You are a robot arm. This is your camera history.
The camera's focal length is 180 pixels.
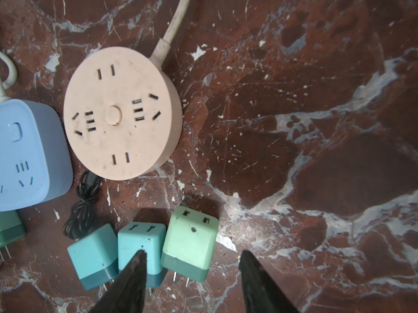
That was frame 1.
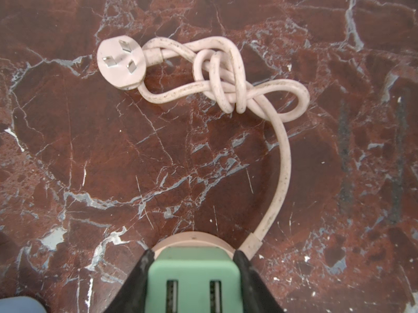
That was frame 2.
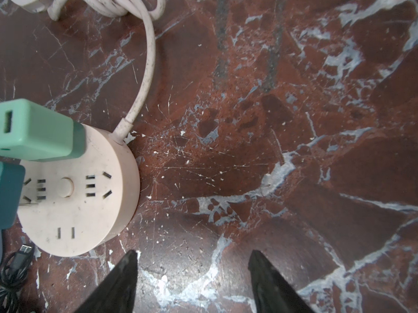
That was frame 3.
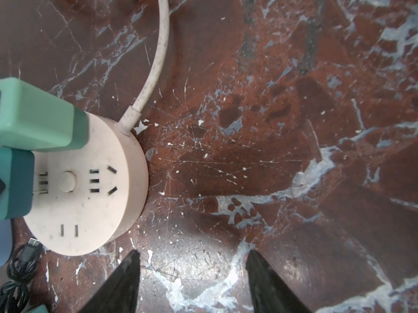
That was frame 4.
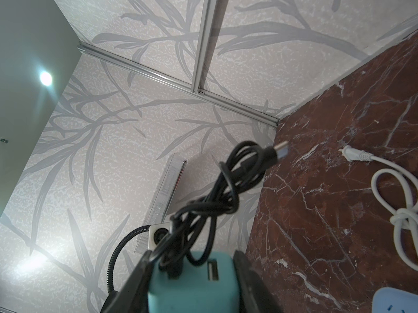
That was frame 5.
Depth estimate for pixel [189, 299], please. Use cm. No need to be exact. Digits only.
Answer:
7
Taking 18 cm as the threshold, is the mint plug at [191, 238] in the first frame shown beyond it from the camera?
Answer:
No.
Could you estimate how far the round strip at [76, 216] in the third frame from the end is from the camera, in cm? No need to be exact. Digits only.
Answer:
13
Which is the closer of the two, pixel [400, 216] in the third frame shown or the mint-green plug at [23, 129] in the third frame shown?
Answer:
mint-green plug at [23, 129] in the third frame shown
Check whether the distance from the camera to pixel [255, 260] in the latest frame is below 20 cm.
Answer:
No.
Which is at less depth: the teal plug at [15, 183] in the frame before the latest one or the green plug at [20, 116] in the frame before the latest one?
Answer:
green plug
